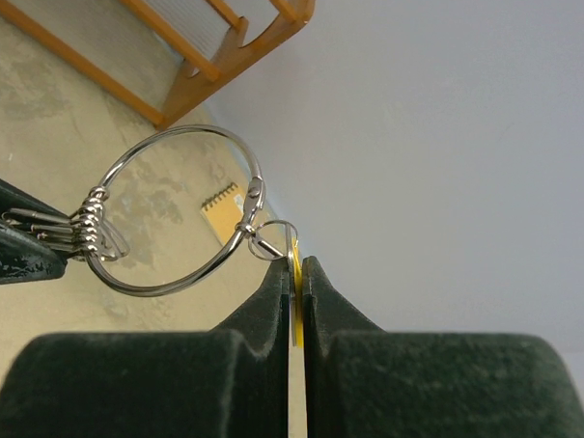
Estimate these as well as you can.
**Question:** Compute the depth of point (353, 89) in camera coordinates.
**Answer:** 0.600 m, roughly.

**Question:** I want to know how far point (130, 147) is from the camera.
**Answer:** The depth is 0.555 m.

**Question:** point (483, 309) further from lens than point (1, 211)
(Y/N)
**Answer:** Y

